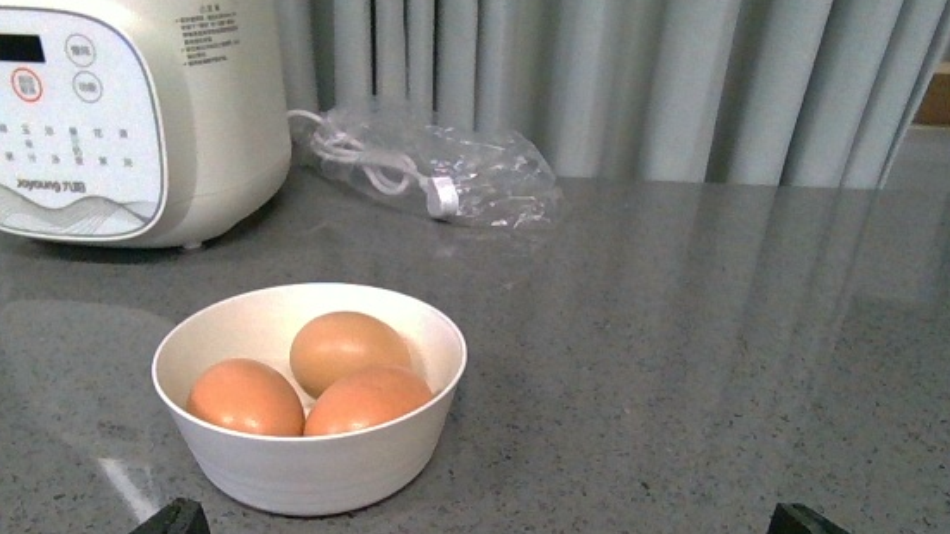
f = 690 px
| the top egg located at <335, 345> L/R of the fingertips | left |
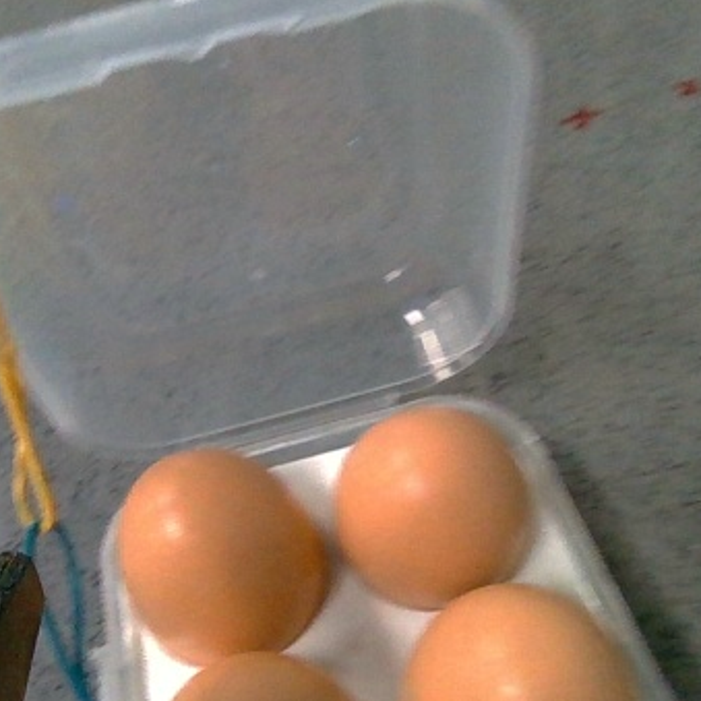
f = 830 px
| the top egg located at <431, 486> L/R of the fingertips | right |
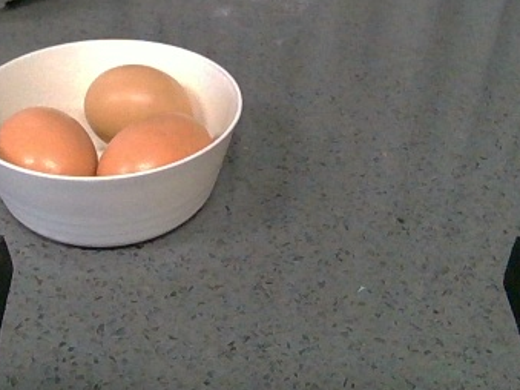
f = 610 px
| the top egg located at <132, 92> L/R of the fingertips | left |
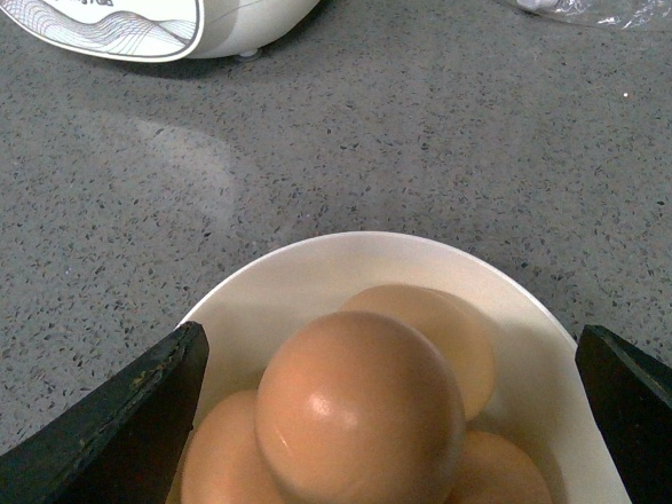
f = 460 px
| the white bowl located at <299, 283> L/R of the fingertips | left |
